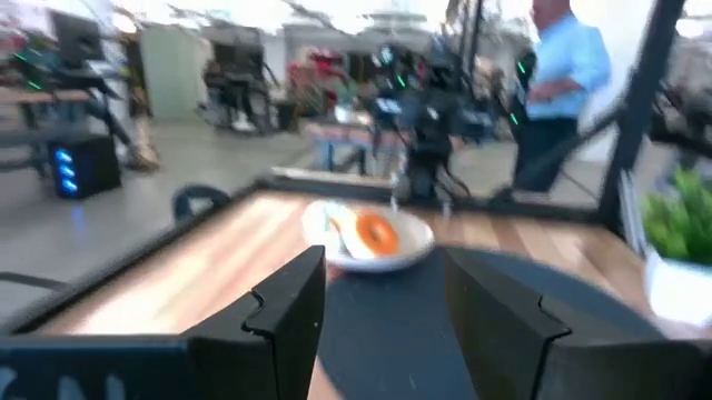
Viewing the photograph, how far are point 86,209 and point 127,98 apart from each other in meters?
1.697

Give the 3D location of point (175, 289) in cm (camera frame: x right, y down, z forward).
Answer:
(-23.9, 11.2, 46.6)

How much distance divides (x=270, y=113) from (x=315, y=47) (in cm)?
109.0

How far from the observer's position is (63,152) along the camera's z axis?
10.246ft

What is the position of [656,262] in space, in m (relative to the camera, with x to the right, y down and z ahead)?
(0.391, 0.078, 0.467)

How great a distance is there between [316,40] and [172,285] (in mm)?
4672

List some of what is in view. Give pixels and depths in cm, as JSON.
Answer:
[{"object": "light blue shirt", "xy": [566, 49], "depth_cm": 179.6}]

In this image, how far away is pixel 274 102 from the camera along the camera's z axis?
16.256 ft

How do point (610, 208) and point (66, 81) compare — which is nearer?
point (610, 208)

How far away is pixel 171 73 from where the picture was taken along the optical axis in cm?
490.1

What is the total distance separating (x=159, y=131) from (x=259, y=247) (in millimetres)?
5405

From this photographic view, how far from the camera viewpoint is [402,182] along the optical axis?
2.580 ft

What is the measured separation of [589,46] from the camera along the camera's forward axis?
5.736 ft

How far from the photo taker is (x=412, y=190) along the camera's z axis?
794 millimetres

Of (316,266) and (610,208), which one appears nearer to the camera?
(316,266)

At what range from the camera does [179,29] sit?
4.777 meters

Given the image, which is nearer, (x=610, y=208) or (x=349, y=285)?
(x=349, y=285)

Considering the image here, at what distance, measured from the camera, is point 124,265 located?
48.9cm
